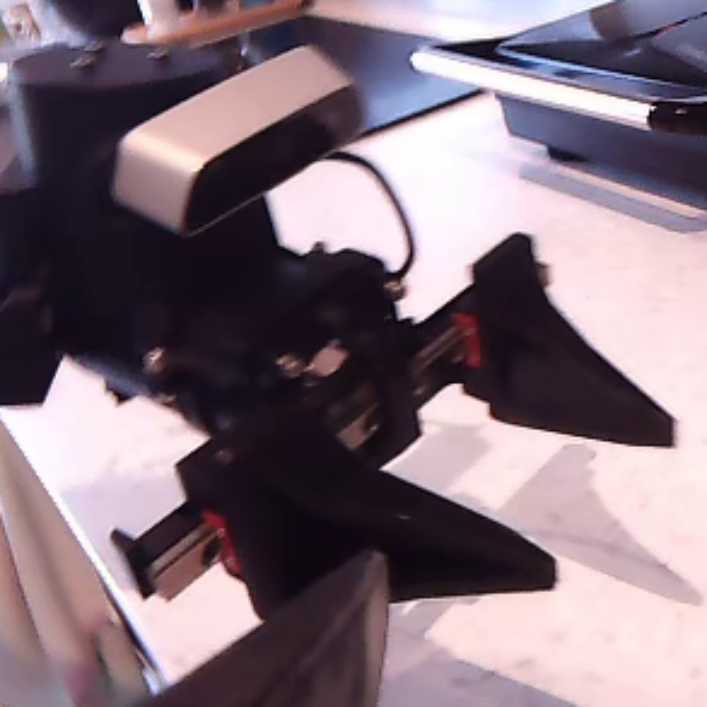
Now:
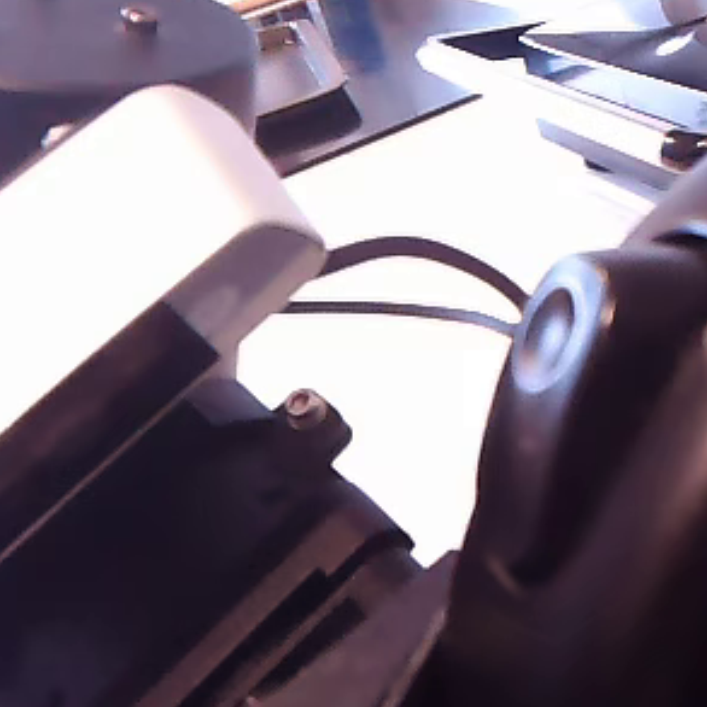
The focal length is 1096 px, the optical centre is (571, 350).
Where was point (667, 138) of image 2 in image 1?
[652, 107]
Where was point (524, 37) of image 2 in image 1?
[499, 48]
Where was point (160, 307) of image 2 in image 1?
moved
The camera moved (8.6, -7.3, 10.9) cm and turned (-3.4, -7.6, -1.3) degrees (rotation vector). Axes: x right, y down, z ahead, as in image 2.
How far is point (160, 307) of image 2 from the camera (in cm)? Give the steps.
Same point in image 1: it moved, so can't triangulate
Estimated depth ~ 12.2 cm
